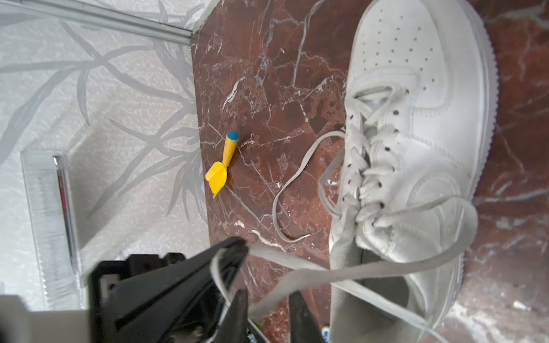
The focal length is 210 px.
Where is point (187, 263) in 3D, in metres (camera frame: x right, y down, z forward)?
(-0.052, 0.051, 0.122)

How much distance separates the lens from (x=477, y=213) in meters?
0.18

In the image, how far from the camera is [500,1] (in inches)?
6.44

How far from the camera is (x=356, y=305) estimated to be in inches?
7.28

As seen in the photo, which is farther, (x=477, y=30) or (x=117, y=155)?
(x=117, y=155)

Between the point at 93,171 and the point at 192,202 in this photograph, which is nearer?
the point at 93,171

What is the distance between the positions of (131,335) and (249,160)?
1.164 ft

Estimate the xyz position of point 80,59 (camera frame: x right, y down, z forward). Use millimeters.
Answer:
(-487, -262, 519)

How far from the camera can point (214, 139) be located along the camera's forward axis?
1.868 feet

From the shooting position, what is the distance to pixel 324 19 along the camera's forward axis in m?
0.27

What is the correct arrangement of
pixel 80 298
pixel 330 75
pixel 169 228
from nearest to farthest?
pixel 330 75 < pixel 80 298 < pixel 169 228

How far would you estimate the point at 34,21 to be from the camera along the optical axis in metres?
0.47

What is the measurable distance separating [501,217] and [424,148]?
3.49 inches

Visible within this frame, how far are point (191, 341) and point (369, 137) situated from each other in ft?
0.60

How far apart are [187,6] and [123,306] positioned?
0.65 metres

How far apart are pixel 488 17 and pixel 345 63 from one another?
11.9 cm

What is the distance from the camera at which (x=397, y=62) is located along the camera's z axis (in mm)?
161

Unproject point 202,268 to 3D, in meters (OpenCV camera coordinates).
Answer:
(-0.042, 0.052, 0.120)

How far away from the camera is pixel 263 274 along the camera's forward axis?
0.46 meters

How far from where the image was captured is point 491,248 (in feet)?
0.59

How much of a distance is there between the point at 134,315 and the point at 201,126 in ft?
1.88

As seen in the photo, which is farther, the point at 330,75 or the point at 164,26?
the point at 164,26

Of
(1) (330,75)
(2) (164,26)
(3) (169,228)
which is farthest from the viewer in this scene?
(3) (169,228)
